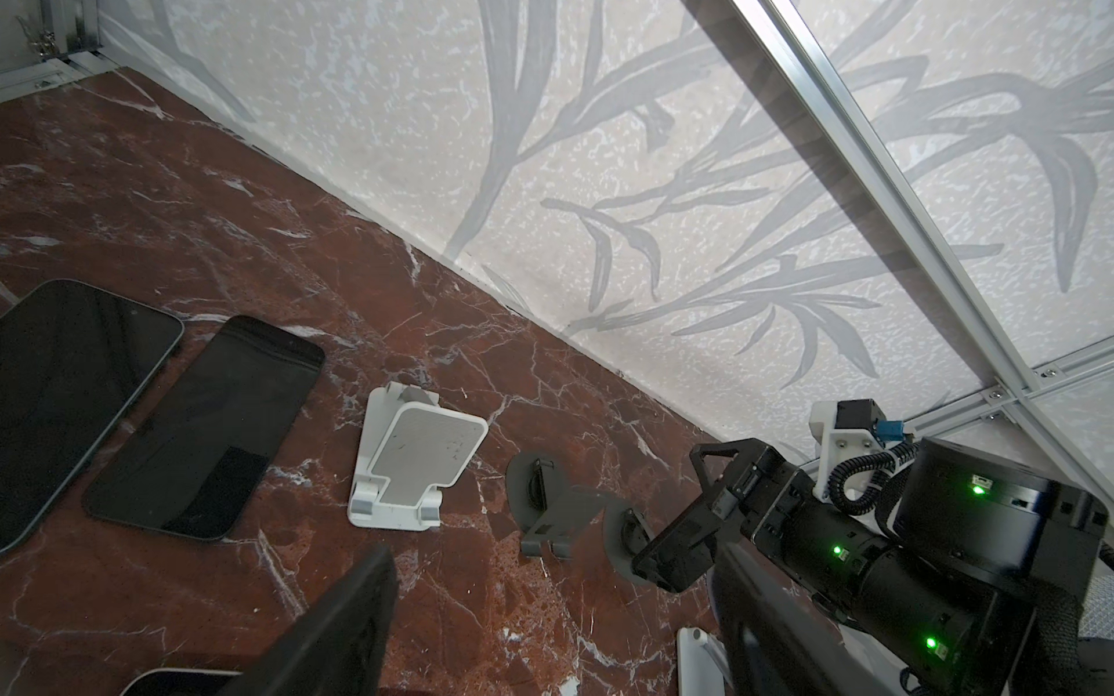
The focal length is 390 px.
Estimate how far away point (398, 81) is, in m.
0.401
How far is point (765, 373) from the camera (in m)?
0.654
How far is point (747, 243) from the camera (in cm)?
50.5
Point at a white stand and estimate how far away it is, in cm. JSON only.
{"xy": [419, 441], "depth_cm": 26.9}
